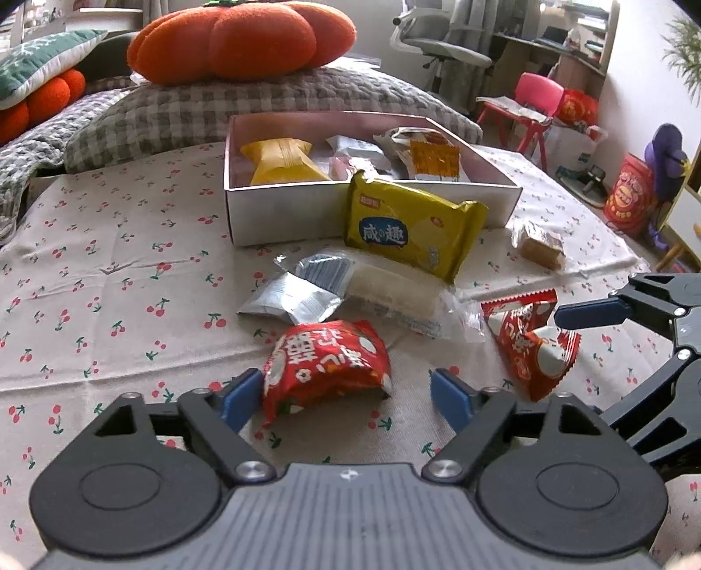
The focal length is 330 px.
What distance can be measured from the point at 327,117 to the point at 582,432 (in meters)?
0.385

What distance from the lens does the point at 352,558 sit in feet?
0.124

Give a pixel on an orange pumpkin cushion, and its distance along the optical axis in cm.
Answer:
(246, 40), 28.7 cm

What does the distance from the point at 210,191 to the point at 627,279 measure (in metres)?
0.451

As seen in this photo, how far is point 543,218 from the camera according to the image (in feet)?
1.046

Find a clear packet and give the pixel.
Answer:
(394, 293)

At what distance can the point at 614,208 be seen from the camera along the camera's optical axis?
3.627 feet

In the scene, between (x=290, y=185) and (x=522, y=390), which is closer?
(x=522, y=390)

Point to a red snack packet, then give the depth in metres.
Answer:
[326, 366], 0.136 metres

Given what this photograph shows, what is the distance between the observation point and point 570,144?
123.1cm

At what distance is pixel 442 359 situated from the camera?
0.574 ft

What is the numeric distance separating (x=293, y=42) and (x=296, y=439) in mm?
421

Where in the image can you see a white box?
(285, 215)

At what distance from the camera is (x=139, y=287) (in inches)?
7.51

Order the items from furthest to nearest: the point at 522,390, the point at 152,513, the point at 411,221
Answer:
the point at 411,221, the point at 522,390, the point at 152,513

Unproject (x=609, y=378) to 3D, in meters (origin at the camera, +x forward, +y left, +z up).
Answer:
(0.171, -0.187, -0.057)

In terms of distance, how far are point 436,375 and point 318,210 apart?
138 millimetres

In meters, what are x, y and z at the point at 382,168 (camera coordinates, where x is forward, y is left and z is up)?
(0.321, -0.036, 0.136)

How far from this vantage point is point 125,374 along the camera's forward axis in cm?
14.8

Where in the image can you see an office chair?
(442,40)

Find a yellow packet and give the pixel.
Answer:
(412,230)

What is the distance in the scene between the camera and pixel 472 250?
24.8 cm

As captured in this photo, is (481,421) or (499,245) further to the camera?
(499,245)
